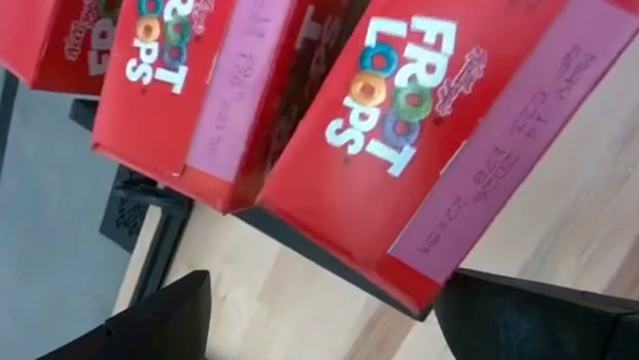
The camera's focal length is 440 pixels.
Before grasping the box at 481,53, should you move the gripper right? yes
